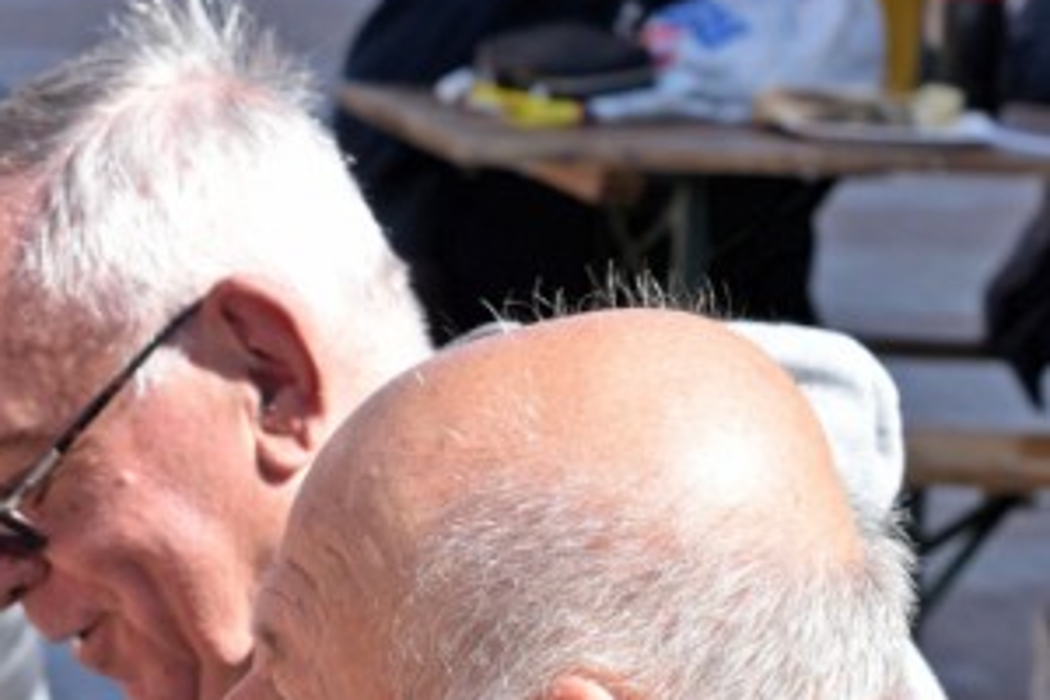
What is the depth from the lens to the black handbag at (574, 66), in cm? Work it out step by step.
Opposite edges: (474, 57), (654, 66)
Real size across the line of sight ≈ 30.8 cm
Apparent size = √((654 - 474)² + (66 - 57)²) = 180 px
Focal length ≈ 4220 px
Distance from the camera = focal length × real size / apparent size = 4220 × 30.8 / 180 = 722.1 cm
